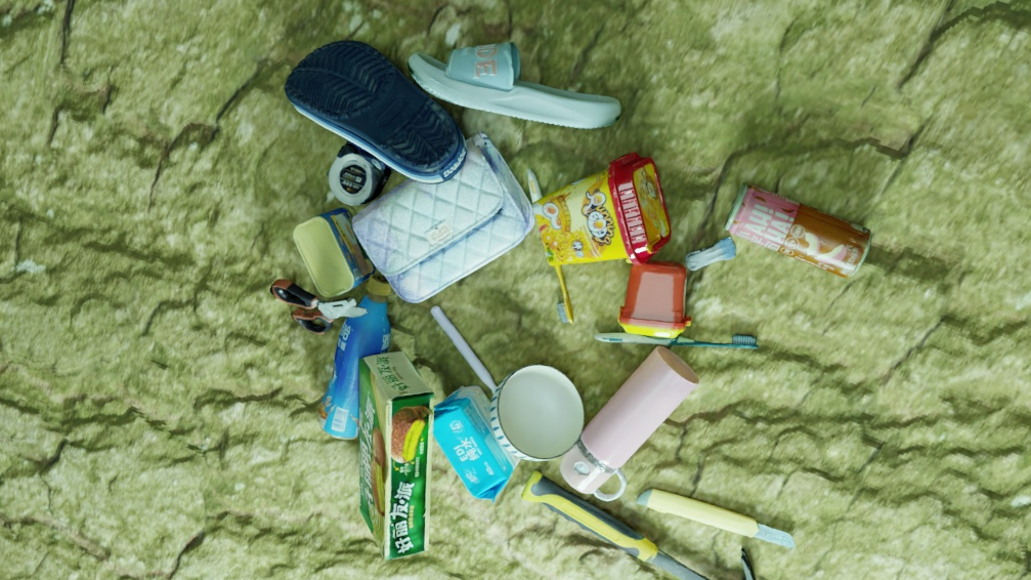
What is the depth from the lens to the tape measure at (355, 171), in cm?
114.6
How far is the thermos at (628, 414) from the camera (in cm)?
113.1
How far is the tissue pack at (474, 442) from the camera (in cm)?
117.8
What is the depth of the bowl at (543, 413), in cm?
115.0
